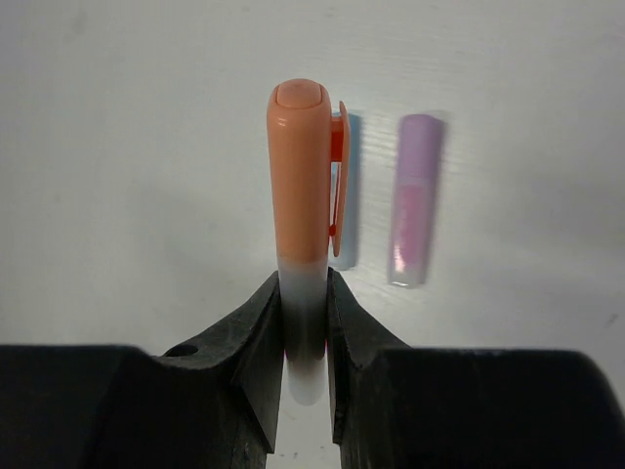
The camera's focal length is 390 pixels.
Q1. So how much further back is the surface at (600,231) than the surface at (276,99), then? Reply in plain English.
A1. Just about 0.142 meters.

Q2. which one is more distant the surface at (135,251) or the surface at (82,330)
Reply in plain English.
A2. The surface at (82,330), I'd say.

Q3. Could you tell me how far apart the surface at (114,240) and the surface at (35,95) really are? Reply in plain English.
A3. About 0.240 meters apart.

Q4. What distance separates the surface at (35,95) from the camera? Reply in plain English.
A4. Its depth is about 0.503 meters.

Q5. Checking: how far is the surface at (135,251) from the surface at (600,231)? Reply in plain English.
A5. It comes to 0.431 meters.

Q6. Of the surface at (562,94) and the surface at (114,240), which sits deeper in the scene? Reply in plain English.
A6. The surface at (114,240) lies farther out.

